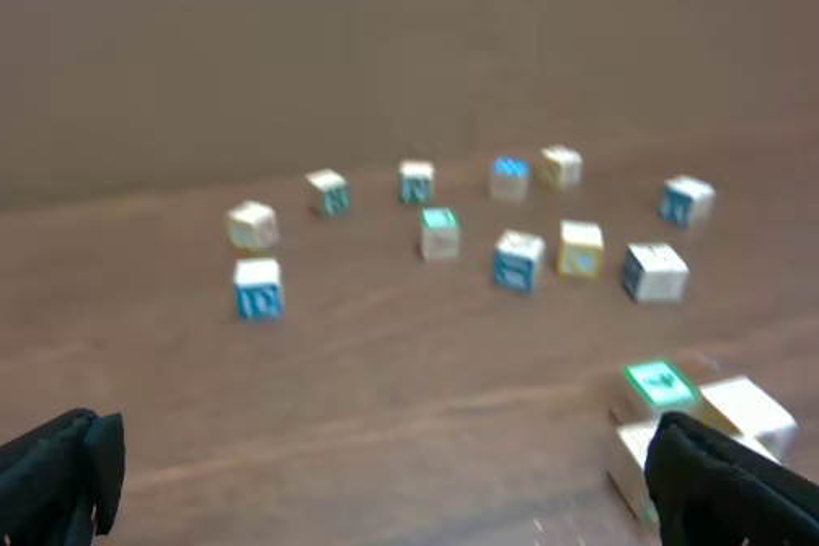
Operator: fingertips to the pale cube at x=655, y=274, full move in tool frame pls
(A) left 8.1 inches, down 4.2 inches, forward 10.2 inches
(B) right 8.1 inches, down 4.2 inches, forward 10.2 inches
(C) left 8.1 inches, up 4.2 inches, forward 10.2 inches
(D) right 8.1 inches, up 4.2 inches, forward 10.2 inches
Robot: B
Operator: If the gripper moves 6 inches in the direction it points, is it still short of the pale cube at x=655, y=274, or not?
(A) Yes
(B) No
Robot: A
